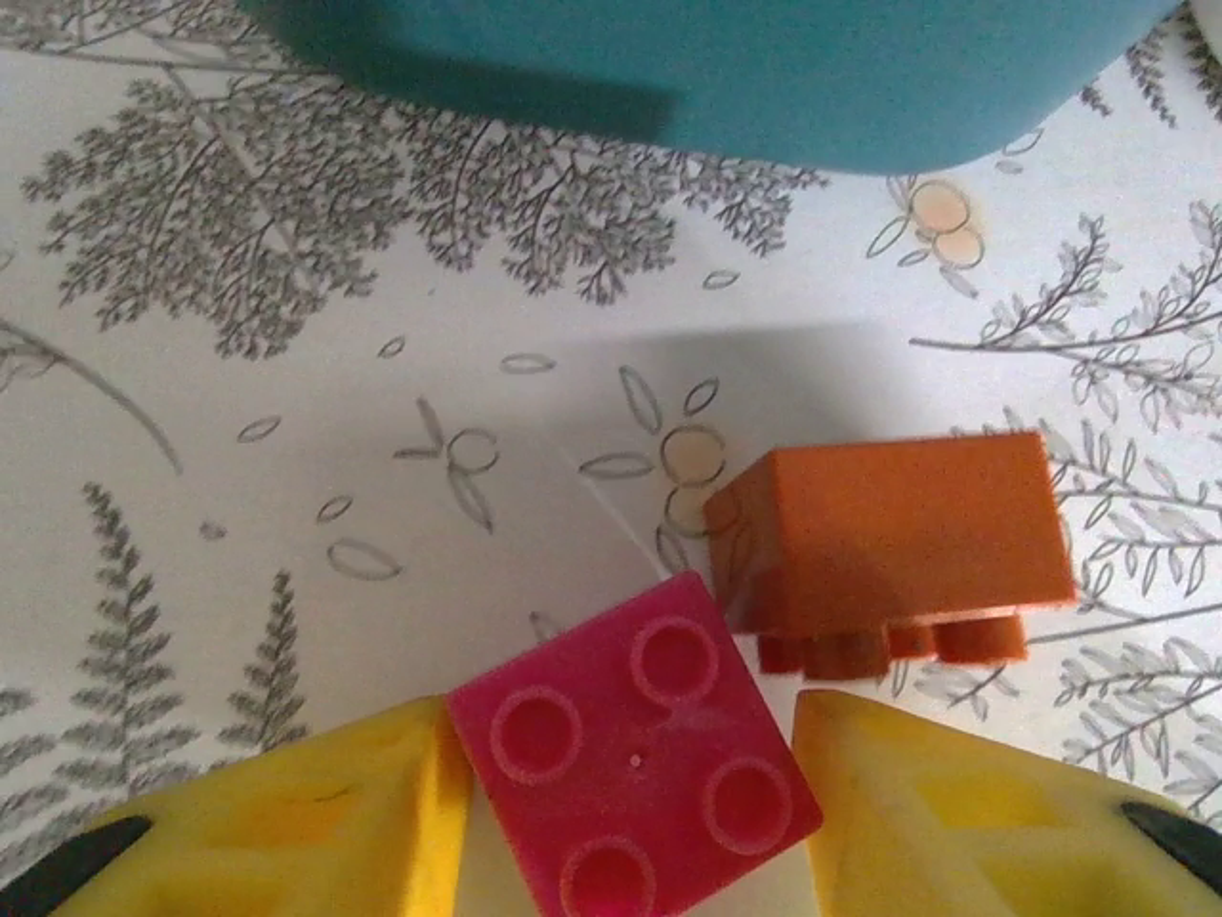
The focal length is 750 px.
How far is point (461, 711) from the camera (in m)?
0.08
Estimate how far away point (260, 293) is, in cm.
10.7
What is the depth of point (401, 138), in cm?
11.6
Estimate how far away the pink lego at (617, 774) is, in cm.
7.6
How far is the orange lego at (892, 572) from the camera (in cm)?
8.3
